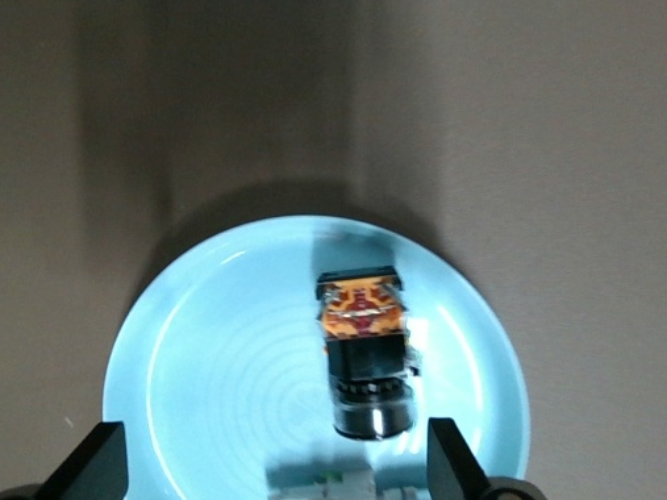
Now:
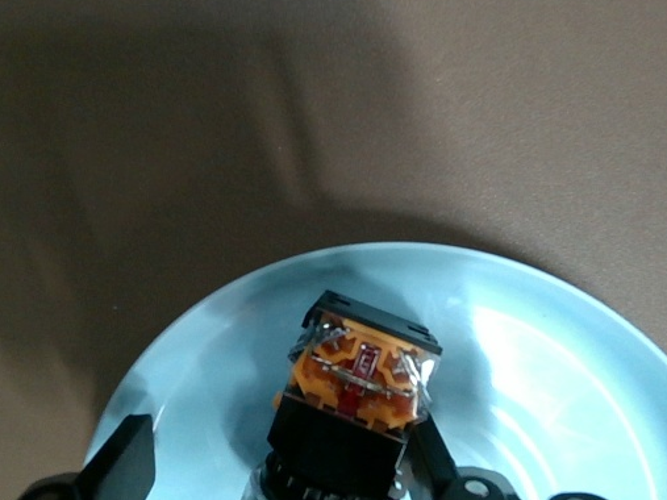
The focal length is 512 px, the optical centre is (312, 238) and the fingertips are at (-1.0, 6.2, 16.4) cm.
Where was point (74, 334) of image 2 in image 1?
[145, 223]
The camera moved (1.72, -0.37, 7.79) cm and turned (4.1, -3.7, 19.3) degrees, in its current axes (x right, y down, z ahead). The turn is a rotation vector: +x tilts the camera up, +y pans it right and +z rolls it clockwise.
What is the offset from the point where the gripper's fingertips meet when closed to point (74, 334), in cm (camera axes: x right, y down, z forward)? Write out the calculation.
Match in image 1: (145, 223)
Lens distortion: small
Without the rotation = (145, 223) rotated by (-4.1, 3.7, -19.3) degrees = (190, 309)
Disparity in x = 190 - 74 = 116 px
Pixels from centre = 190 - 312 = -122 px
Depth = (focal length × move right - pixels from centre × move ahead) / disparity = (512 × 1.72 - (-122) × 7.79) / 116 = (880.64 - (-950.38)) / 116 = 1831.02 / 116 = 15.8 cm
Right of the camera = (x - centre x) × depth / focal length = (74 - 312) × 15.8 / 512 = -7.3 cm
Down from the camera = (y - centre y) × depth / focal length = (334 - 238) × 15.8 / 512 = 3.0 cm
From the fingertips = (right, down, depth) - fingertips = (-7.3, 3.0, 15.8) - (-1.0, 6.2, 16.4) = (-6.3, -3.2, -0.6) cm
Between the fingers? no
